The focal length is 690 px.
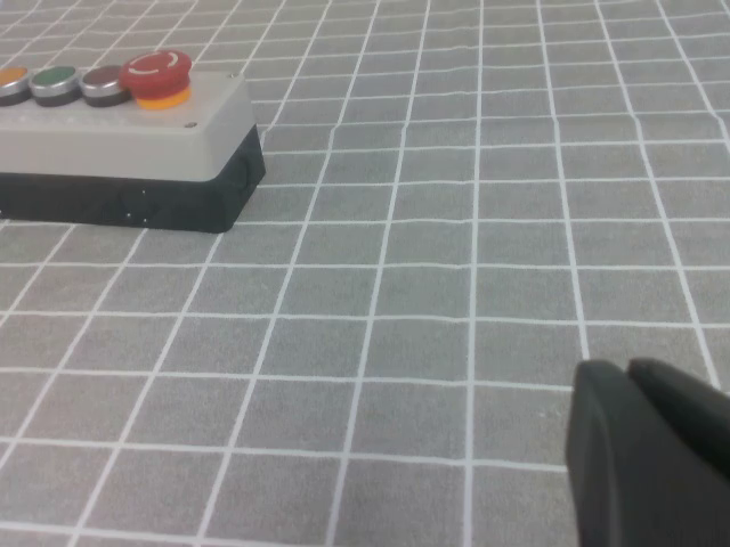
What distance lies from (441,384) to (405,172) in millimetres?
165

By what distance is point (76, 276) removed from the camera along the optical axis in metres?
0.364

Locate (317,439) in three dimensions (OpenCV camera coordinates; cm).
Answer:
(-1.5, 6.1, 26.7)

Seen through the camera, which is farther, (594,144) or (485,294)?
(594,144)

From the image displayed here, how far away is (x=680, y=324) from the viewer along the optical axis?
0.957 feet

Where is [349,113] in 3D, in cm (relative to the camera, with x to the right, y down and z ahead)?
(-0.4, -11.5, 47.0)

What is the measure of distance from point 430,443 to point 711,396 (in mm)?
171

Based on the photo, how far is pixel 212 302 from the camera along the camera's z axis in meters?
0.335

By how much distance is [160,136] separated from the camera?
0.352 meters

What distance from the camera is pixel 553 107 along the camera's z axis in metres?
0.443

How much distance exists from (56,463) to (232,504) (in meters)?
0.077

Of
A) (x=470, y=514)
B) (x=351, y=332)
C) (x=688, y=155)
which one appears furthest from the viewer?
(x=688, y=155)

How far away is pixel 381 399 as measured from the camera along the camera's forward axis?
10.95 inches

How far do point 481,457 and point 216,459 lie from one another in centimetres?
10.0

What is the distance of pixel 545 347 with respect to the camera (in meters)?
0.290

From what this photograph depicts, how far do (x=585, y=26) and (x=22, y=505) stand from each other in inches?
19.38

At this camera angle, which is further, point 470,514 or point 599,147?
point 599,147

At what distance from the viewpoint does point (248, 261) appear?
35.8 centimetres

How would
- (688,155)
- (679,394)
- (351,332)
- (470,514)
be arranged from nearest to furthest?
(679,394) < (470,514) < (351,332) < (688,155)

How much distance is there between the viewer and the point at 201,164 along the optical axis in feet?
1.172

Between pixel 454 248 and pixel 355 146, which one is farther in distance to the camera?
pixel 355 146

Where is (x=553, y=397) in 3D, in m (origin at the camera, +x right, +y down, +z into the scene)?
(0.077, 0.045, 0.269)

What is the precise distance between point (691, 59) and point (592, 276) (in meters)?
0.244
